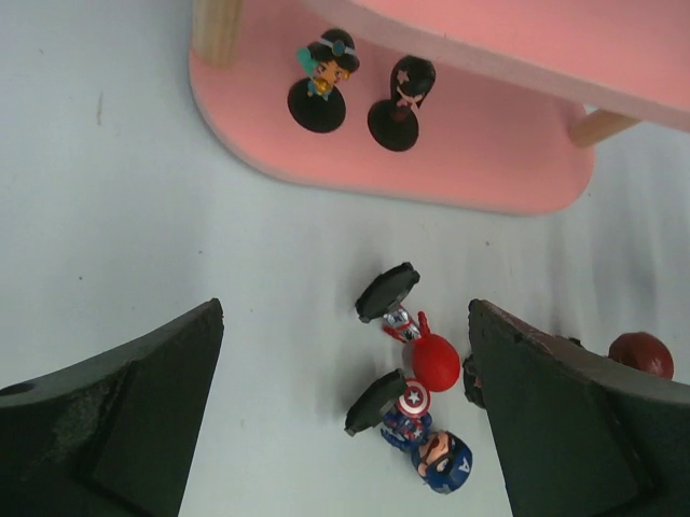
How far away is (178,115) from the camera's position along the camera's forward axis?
31.7cm

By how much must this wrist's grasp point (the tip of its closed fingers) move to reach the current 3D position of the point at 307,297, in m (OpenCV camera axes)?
(-0.030, 0.010, 0.177)

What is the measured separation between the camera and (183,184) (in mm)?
309

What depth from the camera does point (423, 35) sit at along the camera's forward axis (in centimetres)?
16.7

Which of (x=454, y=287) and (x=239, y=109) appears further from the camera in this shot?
(x=454, y=287)

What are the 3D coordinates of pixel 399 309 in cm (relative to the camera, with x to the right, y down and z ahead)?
(3.8, 3.6, 31.7)

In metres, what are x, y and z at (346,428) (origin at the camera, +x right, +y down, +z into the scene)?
(-0.001, 0.116, 0.293)

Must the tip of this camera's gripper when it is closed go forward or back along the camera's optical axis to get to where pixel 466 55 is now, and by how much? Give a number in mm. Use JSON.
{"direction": "forward", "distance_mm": 29}

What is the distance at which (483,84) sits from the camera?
1.305 ft

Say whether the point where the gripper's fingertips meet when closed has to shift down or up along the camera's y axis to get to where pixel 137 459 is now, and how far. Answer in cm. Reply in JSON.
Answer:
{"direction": "down", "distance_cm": 2.5}

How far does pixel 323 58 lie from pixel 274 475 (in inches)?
11.38

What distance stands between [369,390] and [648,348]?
22.3 cm

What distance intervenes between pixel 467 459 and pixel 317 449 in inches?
4.30

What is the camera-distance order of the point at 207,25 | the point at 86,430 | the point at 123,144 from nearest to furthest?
the point at 86,430 < the point at 207,25 < the point at 123,144

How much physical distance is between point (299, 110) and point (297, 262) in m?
0.116

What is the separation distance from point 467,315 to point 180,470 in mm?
304

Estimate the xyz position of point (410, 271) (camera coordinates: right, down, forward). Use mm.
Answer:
(45, 7, 310)

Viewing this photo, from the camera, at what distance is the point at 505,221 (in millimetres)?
413

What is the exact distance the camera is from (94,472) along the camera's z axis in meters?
0.076

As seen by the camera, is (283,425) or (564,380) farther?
(283,425)

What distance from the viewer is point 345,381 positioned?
1.064ft

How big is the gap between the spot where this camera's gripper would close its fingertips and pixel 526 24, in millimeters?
152

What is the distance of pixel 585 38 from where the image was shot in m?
0.199

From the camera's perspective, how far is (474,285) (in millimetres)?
386

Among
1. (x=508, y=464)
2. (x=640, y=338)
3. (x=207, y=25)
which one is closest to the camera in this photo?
(x=508, y=464)

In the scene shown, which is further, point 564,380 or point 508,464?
point 508,464

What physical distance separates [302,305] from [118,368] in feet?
0.778
